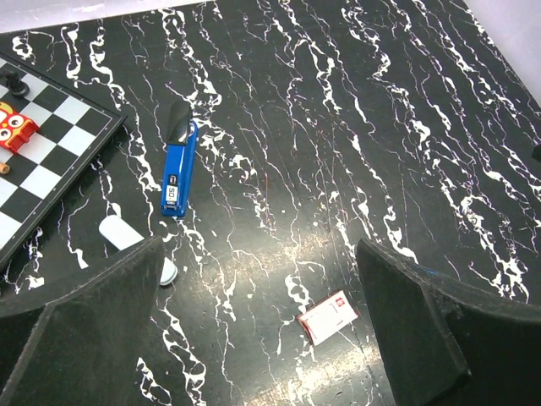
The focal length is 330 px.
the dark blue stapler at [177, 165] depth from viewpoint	42.7 cm
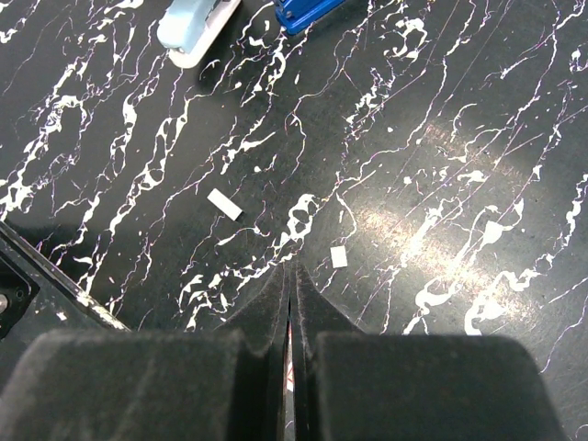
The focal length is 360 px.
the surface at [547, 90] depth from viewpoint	29.9 cm
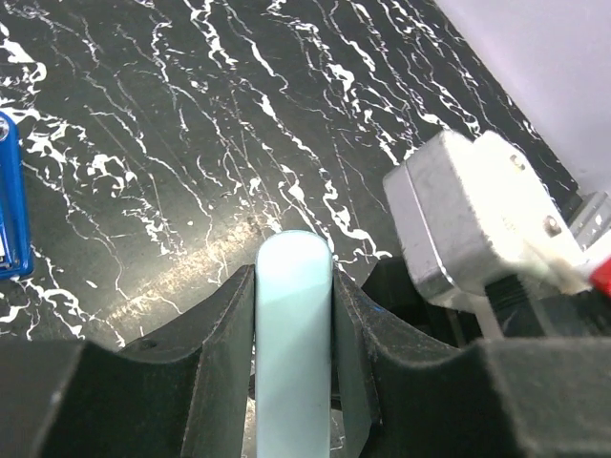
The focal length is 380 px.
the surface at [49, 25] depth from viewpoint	37.7 cm
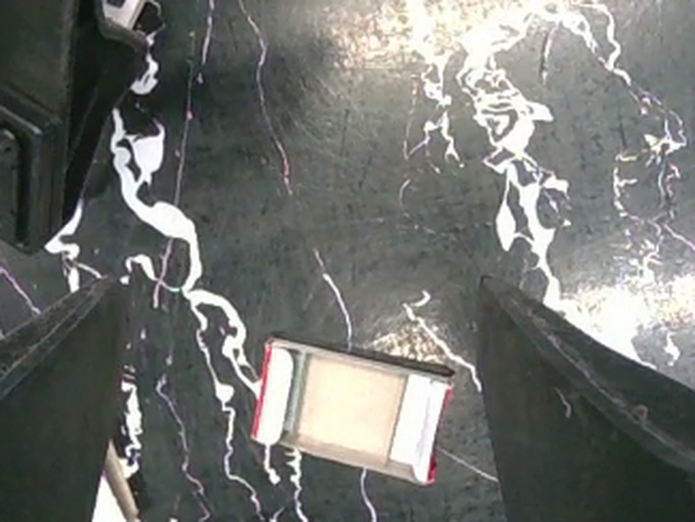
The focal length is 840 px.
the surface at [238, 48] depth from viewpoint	30.9 cm
